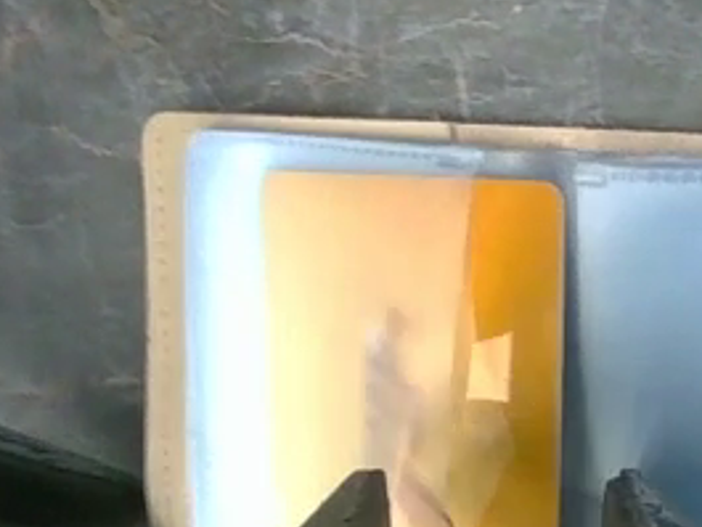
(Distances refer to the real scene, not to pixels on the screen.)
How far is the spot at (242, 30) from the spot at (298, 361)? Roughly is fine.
Roughly 6 cm.
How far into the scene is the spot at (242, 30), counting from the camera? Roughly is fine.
Roughly 19 cm.
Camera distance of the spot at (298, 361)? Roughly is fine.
Roughly 18 cm.
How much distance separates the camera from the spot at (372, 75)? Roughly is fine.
Roughly 18 cm.
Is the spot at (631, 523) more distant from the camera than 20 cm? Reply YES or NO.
NO.
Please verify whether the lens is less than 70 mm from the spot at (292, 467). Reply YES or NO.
NO.
